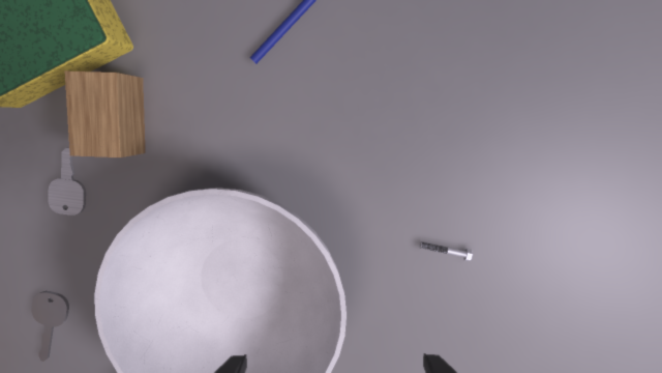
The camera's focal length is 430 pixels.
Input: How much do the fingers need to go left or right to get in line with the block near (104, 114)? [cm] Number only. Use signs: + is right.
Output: -14.3
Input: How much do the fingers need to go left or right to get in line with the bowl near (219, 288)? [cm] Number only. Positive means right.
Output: -8.4
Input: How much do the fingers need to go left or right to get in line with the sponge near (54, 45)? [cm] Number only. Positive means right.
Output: -16.7
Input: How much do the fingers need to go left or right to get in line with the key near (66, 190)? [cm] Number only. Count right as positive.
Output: -19.2
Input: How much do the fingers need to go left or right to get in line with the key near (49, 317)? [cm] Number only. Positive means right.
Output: -21.5
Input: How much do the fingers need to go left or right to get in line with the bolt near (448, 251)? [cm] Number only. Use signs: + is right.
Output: 8.0
